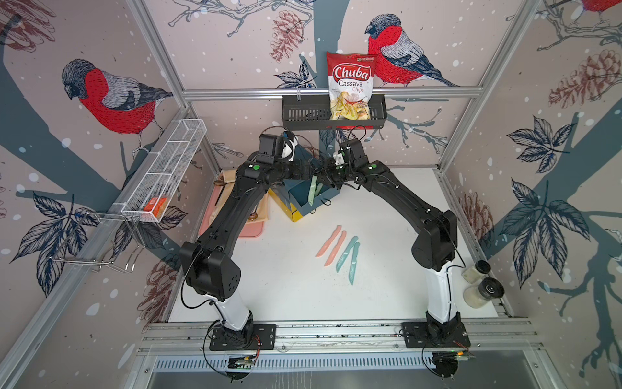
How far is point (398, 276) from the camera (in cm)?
86.0
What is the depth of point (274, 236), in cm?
97.9
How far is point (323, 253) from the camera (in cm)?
92.7
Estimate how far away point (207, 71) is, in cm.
90.3
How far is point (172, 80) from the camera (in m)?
0.883
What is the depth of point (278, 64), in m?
0.892
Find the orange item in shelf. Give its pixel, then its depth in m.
(158, 209), 0.668 m
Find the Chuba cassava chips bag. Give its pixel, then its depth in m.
(351, 76), 0.833 m
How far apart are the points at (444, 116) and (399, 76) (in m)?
0.322
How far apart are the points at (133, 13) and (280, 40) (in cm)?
44.6
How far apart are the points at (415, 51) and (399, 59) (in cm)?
5.8
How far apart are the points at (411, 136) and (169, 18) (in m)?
1.074
